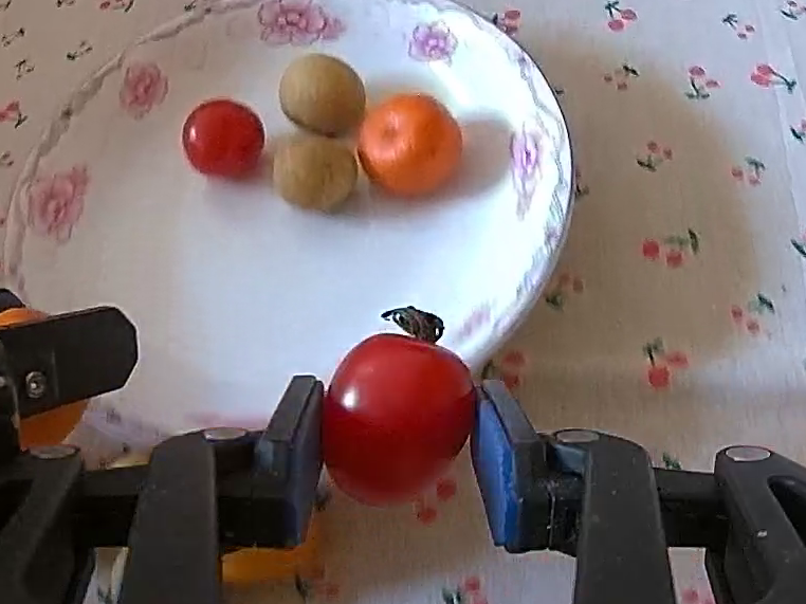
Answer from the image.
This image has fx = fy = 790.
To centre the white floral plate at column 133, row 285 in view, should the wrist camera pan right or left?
Left.

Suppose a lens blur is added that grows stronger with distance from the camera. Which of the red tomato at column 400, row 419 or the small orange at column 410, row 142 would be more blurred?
The small orange.

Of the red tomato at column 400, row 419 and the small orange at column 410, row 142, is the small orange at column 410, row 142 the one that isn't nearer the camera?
Yes.

